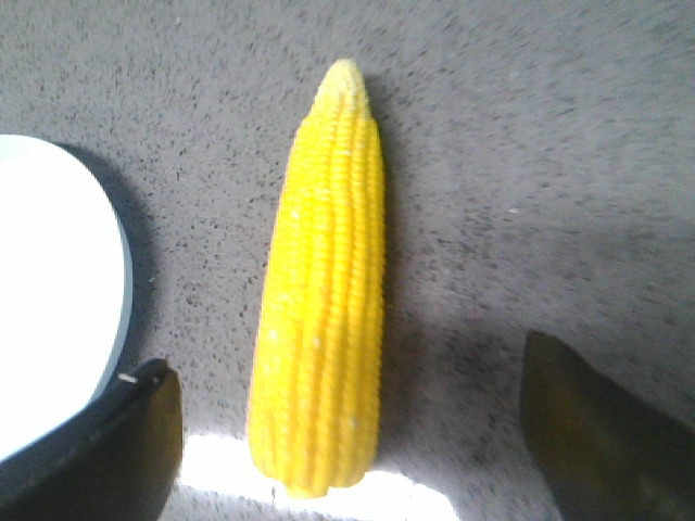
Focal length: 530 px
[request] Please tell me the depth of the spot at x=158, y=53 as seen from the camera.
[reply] 0.310 metres
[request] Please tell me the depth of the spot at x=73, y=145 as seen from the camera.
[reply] 0.305 metres
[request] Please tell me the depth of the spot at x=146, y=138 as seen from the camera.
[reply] 0.295 metres
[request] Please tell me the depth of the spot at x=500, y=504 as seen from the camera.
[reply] 0.212 metres
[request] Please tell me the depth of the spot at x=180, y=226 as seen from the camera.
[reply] 0.277 metres
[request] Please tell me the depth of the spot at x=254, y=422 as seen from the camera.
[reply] 0.202 metres
